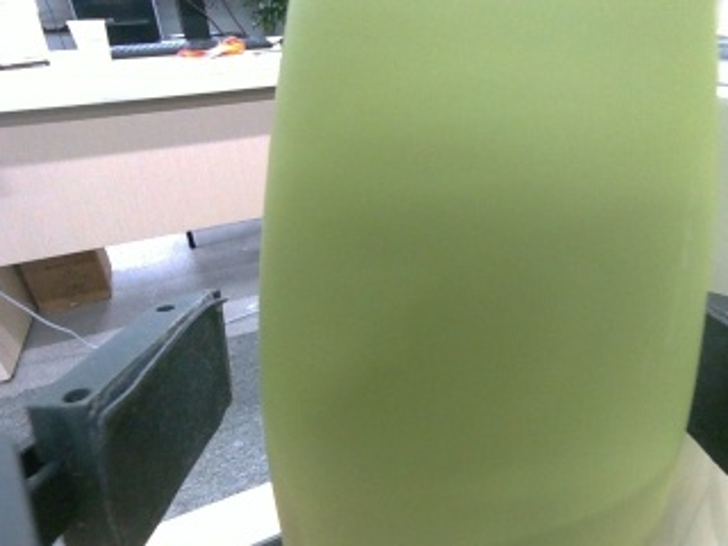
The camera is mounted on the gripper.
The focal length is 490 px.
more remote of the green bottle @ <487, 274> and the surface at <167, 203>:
the surface at <167, 203>
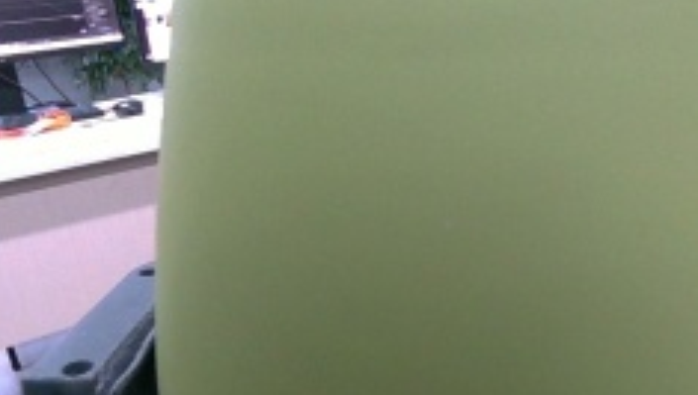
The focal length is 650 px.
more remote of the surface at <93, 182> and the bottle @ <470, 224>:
the surface at <93, 182>
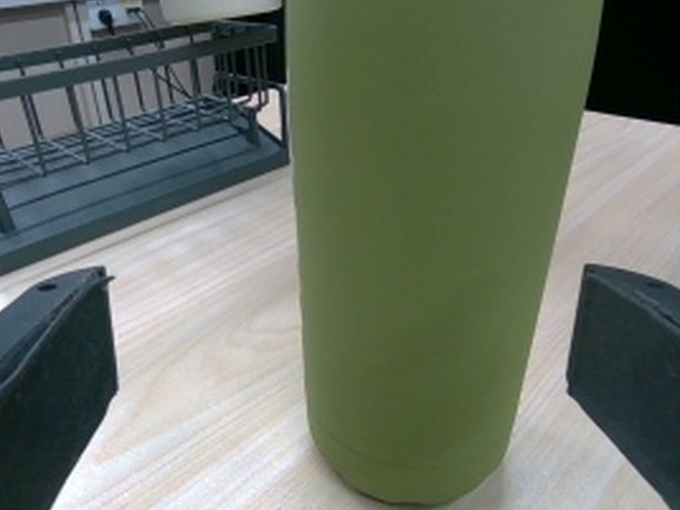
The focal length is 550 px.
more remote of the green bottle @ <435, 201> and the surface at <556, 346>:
the surface at <556, 346>
